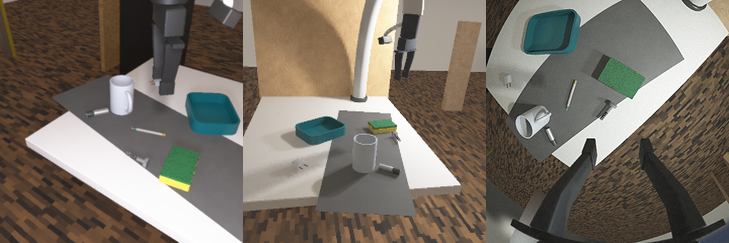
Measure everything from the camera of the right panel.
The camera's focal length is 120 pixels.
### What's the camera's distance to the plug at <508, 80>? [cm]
Its depth is about 31.8 cm.

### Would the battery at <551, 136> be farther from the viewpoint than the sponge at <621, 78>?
Yes.

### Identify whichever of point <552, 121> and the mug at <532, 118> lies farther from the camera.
I'd go with point <552, 121>.

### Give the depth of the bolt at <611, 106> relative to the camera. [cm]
The depth is 32.0 cm.

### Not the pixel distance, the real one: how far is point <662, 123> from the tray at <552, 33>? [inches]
About 44.6 in apart.

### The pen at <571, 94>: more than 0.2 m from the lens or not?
Yes.

